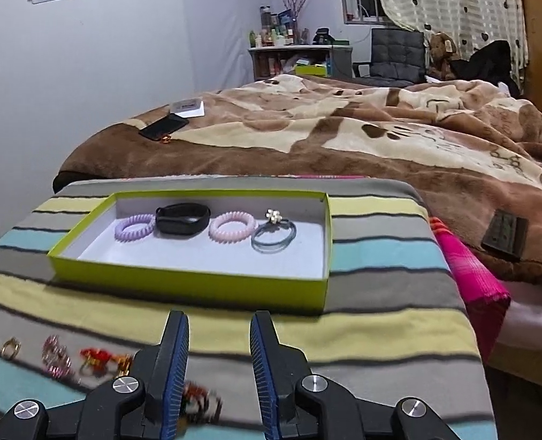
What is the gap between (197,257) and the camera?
32.4 centimetres

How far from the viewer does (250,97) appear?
1.22 metres

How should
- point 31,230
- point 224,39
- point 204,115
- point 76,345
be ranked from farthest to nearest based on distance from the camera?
point 224,39, point 204,115, point 31,230, point 76,345

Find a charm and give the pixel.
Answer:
(274,233)

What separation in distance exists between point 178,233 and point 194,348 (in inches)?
6.48

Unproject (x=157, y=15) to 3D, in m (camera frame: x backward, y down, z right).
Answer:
(-1.667, -1.284, -0.643)

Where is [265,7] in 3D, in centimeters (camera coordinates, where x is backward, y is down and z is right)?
(-247.9, -187.3, 2.5)

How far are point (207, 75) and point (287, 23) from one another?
98.8cm

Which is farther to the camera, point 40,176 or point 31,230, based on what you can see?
point 40,176

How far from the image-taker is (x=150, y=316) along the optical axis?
255mm

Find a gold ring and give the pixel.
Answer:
[10,348]

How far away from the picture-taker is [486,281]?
379mm

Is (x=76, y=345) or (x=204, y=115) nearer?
(x=76, y=345)

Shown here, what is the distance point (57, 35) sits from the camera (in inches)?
47.03

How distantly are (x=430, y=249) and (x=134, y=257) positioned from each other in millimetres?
314

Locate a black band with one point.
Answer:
(183, 218)

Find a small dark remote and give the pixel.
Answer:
(505,233)

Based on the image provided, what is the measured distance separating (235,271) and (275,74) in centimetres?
259.8

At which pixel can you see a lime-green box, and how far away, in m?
(198, 282), 0.260 m

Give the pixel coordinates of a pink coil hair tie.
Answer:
(230, 226)

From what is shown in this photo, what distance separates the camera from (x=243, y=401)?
0.620 ft

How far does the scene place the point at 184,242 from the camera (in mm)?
348

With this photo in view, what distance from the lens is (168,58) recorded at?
6.042 ft
